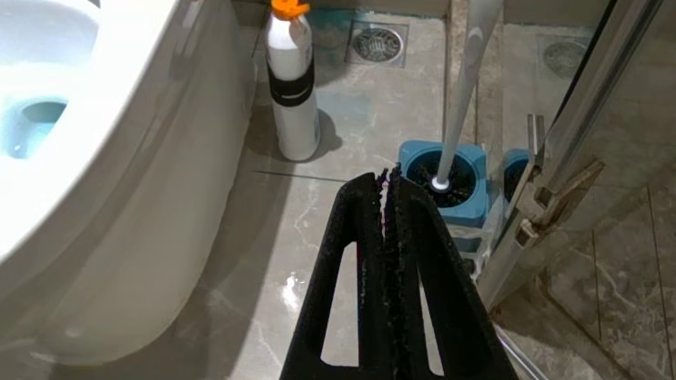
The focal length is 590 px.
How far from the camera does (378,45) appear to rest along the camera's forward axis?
1020mm

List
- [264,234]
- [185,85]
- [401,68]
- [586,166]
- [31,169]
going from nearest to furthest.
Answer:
[31,169]
[586,166]
[185,85]
[264,234]
[401,68]

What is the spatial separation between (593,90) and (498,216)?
256 millimetres

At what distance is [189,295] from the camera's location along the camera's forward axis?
771mm

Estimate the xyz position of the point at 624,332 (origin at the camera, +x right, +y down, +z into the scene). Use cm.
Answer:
(35.6, 17.7, 72.5)

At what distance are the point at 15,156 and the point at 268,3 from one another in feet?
1.883

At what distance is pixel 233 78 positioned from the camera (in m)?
0.833

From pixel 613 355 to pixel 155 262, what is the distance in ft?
1.836

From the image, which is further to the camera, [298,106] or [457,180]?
[298,106]

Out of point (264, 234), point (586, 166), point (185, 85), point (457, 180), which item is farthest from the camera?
point (264, 234)

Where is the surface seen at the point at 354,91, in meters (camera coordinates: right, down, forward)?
(0.027, -0.158, 0.963)

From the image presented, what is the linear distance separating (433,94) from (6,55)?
0.609 meters

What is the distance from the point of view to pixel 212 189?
78.2 centimetres

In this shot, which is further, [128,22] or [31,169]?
[128,22]

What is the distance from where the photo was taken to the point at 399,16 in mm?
1054

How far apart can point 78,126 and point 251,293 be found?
410 millimetres

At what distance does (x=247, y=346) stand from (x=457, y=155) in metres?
0.352

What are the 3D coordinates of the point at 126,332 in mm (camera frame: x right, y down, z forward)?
(-253, 171, 688)

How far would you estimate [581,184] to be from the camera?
1.520 ft

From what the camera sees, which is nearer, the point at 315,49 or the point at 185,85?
the point at 185,85

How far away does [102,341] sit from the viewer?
2.218 feet

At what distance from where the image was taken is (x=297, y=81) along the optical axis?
2.438 ft

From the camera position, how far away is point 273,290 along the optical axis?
777mm
